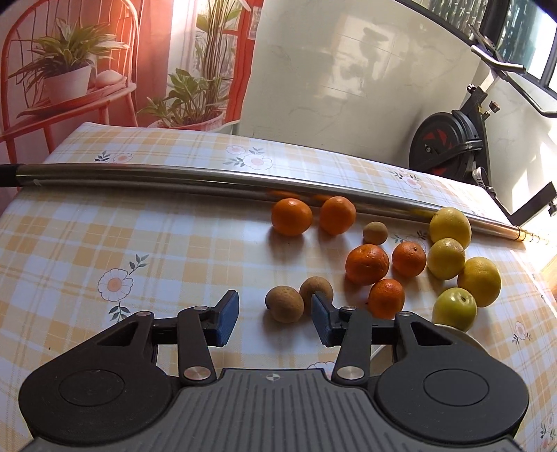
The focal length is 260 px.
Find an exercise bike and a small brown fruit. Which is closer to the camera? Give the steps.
Exercise bike: pixel (449, 143), depth ≈ 99.6 cm
Small brown fruit: pixel (283, 300), depth ≈ 17.8 cm
Compare the depths: 17.8 < 99.6
Closer: small brown fruit
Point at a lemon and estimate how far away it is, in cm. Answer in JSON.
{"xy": [449, 223], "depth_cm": 26.2}
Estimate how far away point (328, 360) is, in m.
0.176
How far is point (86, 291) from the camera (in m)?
0.167
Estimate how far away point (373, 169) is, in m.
0.400
